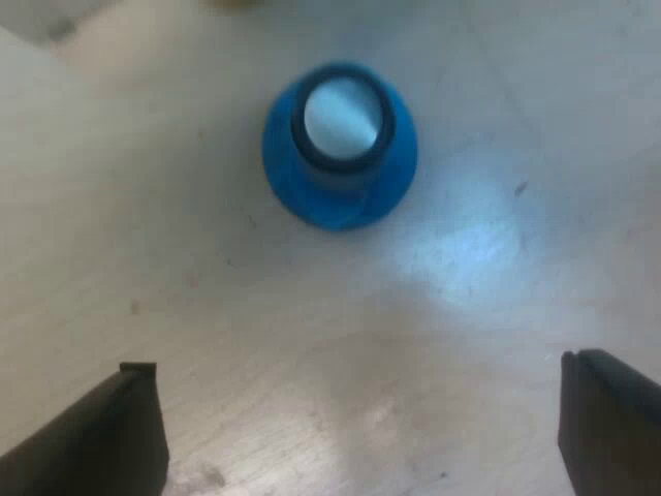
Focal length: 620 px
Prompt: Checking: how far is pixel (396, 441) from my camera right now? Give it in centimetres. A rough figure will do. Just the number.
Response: 22

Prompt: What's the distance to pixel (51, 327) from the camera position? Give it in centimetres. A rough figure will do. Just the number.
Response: 22

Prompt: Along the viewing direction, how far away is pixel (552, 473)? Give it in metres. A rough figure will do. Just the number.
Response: 0.22

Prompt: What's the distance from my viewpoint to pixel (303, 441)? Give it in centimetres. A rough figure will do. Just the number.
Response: 22

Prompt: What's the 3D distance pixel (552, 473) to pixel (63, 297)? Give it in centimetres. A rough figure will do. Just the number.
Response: 18

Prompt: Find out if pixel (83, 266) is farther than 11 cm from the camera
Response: yes

